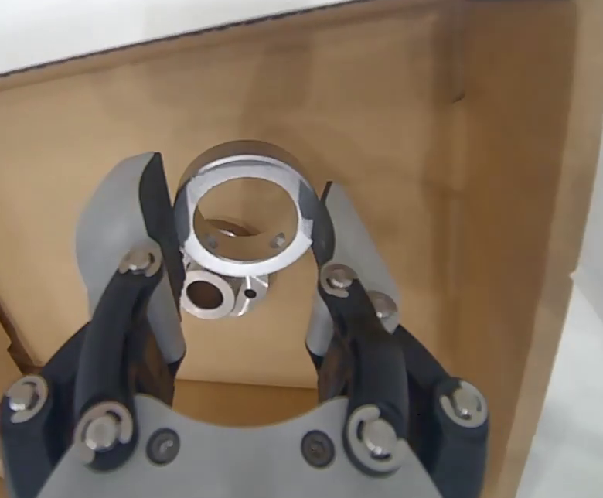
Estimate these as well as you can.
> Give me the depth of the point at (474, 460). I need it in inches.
3.0 inches
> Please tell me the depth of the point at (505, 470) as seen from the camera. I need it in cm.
16.2 centimetres
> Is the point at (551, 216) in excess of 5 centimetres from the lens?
yes
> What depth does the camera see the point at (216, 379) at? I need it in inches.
9.2 inches
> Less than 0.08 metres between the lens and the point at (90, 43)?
no
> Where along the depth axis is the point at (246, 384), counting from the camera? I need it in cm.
23.1 centimetres
